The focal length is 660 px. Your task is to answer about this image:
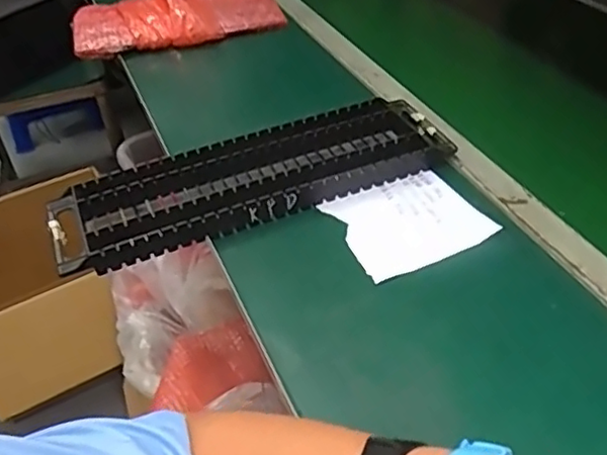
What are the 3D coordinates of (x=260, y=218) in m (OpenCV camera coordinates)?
(-0.047, -0.009, 0.721)

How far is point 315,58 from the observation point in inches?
46.15

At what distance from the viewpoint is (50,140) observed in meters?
2.205

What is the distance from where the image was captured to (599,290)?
611 mm

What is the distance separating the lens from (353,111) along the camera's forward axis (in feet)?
2.812

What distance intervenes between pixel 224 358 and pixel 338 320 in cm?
49.6

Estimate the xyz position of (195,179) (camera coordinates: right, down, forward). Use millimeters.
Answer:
(-128, -57, 779)

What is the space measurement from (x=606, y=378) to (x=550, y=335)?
0.058 m

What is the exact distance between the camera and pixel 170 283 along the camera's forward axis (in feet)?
3.632

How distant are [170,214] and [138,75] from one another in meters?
0.494

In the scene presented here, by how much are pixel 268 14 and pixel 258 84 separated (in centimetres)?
12.1

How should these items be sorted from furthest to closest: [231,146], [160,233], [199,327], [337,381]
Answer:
[199,327]
[231,146]
[160,233]
[337,381]

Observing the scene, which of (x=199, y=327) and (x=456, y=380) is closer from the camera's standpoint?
(x=456, y=380)

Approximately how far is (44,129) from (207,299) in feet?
4.465

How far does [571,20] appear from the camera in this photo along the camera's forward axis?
120.6 cm

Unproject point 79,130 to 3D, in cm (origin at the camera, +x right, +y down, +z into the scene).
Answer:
(-74.5, -32.0, 218.0)

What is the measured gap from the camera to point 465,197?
728 millimetres

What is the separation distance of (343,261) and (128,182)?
275 mm

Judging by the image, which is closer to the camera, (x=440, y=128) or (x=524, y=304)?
(x=524, y=304)

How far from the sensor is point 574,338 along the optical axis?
0.583 meters

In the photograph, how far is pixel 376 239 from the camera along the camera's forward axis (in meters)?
0.686

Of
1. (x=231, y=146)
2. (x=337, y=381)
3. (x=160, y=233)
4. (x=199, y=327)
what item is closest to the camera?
(x=337, y=381)

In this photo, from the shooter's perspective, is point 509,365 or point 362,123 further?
point 362,123
